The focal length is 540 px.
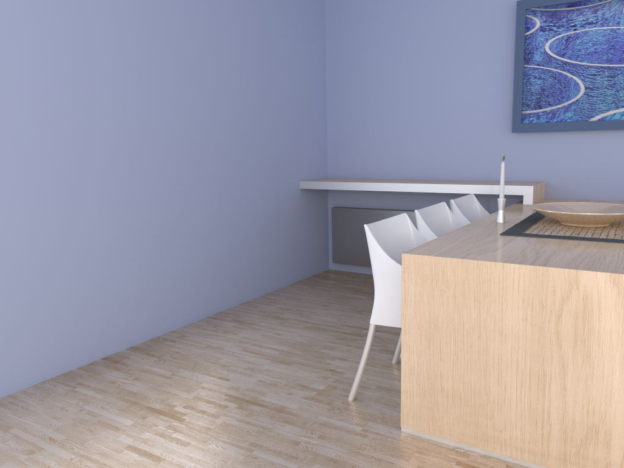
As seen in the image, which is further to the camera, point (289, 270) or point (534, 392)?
point (289, 270)

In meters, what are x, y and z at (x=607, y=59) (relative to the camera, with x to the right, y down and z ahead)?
(1.93, -1.14, 3.53)

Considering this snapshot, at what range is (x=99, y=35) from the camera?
2.81m

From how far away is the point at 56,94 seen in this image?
103 inches

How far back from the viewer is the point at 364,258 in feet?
15.4

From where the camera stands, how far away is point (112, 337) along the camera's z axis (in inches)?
118

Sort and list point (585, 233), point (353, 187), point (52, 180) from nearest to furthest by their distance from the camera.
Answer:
point (585, 233) → point (52, 180) → point (353, 187)

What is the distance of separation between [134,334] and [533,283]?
226 centimetres

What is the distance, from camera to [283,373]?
2.71 m

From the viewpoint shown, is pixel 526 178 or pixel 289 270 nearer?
pixel 526 178

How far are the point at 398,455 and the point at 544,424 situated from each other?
52 centimetres

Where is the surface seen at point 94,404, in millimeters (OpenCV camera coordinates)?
(-971, 764, 2415)

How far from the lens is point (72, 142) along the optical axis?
8.91ft

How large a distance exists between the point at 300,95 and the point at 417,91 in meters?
0.93

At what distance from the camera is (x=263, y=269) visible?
414 centimetres

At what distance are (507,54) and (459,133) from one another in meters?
0.65

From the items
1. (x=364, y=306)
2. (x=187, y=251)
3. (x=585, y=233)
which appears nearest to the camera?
(x=585, y=233)

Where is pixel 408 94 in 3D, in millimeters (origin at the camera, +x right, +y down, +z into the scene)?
(777, -1124, 4345)

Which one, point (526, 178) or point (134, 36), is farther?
point (526, 178)

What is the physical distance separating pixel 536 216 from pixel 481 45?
5.44ft

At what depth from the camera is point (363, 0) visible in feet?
14.6

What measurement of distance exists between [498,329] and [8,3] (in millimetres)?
2477

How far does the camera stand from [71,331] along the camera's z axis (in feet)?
9.14
